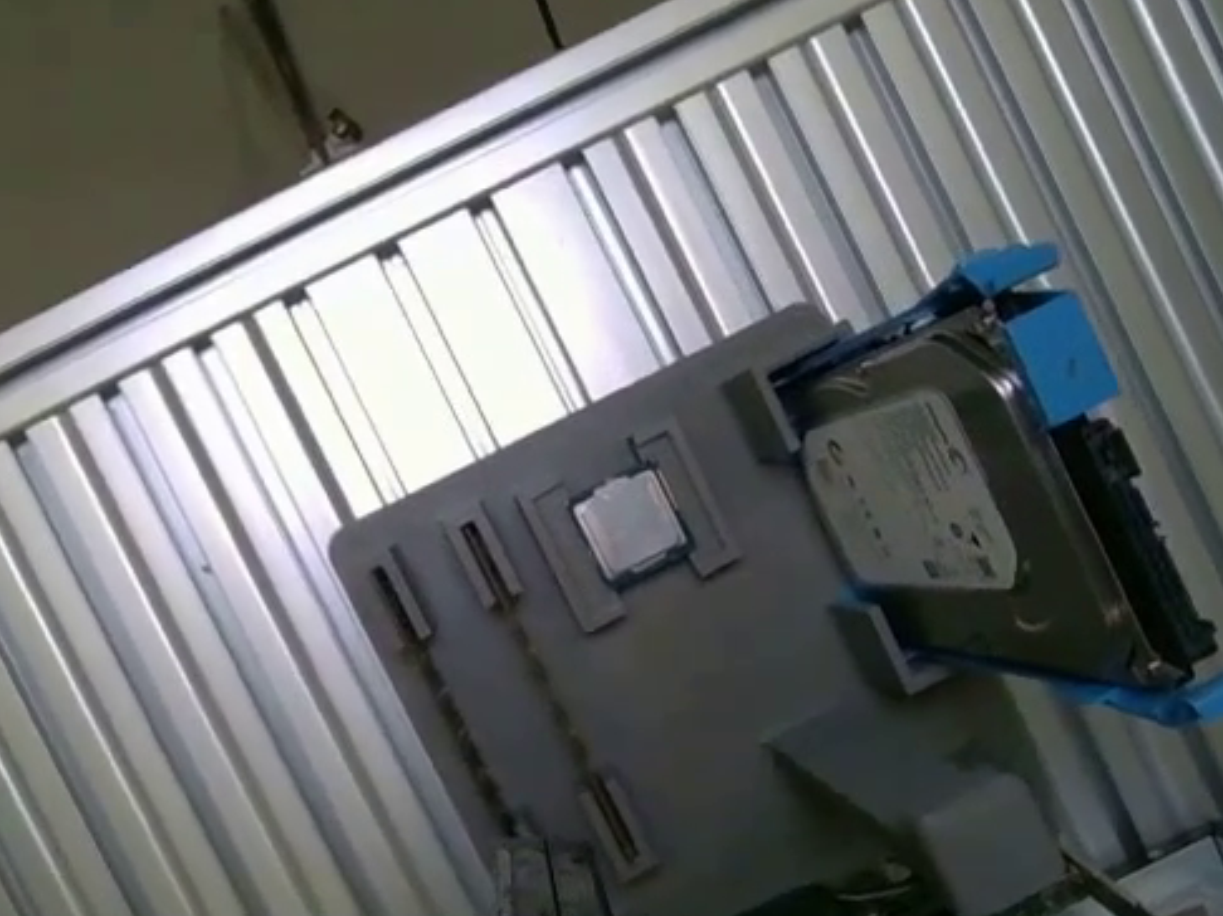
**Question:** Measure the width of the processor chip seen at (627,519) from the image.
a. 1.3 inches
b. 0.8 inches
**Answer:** a

